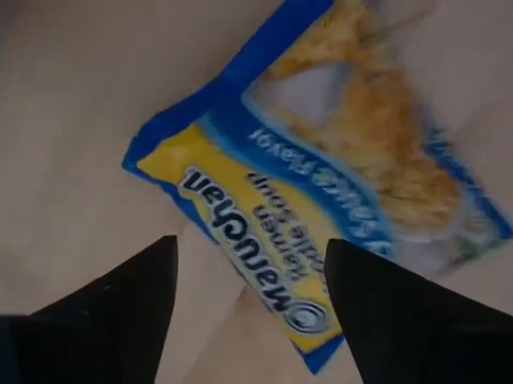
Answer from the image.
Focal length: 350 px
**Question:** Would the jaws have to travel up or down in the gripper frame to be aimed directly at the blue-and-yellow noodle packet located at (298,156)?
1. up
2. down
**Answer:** 1

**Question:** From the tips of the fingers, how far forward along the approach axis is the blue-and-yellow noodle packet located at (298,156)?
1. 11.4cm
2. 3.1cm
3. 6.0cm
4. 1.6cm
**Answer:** 2

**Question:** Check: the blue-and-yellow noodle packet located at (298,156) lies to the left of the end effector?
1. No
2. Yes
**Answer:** 1

